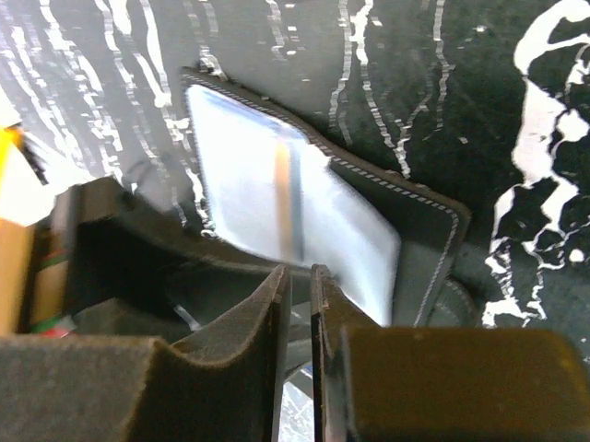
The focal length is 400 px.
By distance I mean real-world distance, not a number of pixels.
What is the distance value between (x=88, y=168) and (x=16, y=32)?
0.446 ft

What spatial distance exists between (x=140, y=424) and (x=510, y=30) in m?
0.117

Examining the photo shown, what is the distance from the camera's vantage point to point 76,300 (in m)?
0.123

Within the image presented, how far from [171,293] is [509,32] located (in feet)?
0.511

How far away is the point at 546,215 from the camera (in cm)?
12.0

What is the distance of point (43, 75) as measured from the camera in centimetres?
36.8

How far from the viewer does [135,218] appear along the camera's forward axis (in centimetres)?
15.0

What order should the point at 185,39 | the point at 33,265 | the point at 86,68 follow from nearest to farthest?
the point at 33,265 → the point at 185,39 → the point at 86,68

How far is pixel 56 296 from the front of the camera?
0.120 meters

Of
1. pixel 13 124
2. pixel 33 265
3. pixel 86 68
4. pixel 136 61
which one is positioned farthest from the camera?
pixel 13 124

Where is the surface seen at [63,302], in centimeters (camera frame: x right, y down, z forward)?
(-6.7, 2.4, 11.8)

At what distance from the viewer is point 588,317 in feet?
0.422

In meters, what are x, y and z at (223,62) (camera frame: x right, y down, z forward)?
(-0.033, -0.073, 0.187)

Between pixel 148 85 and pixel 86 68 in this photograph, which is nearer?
pixel 148 85

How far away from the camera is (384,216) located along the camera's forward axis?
0.162 metres

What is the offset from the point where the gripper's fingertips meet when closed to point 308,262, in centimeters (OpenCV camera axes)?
(0.6, 0.3, 6.6)

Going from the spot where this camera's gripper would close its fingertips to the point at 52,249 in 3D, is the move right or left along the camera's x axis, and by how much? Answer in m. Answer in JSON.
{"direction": "left", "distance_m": 0.080}

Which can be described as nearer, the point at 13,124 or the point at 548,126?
the point at 548,126

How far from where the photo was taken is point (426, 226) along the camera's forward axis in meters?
0.150

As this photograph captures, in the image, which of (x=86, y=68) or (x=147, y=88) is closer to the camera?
(x=147, y=88)

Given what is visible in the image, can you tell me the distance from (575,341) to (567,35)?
106 millimetres

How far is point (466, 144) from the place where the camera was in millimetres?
126

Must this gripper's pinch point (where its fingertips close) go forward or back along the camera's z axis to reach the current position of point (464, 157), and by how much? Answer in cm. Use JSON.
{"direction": "back", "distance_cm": 2.0}

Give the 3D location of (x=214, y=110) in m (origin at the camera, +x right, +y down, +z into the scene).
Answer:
(-0.039, -0.053, 0.196)

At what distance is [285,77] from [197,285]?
0.316 feet

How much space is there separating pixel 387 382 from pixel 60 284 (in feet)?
0.394

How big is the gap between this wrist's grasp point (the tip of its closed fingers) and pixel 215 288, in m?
0.052
